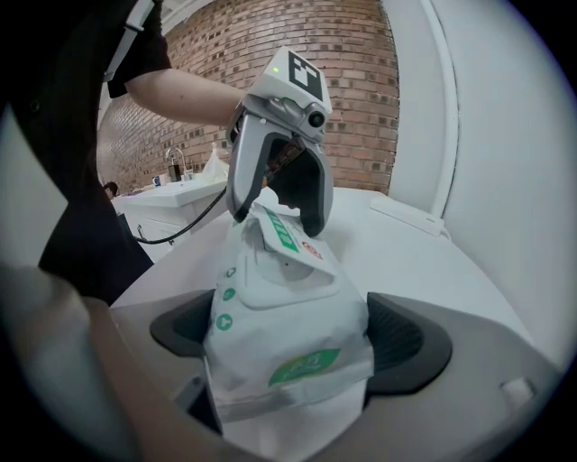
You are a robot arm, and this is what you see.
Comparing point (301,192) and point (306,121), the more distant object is point (301,192).
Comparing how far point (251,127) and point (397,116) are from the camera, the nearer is point (251,127).
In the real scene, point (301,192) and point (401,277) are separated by 18.7 centimetres, point to point.
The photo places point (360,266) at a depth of 18.3 centimetres.
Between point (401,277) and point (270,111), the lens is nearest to point (270,111).
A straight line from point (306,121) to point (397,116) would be 76.6 centimetres long.
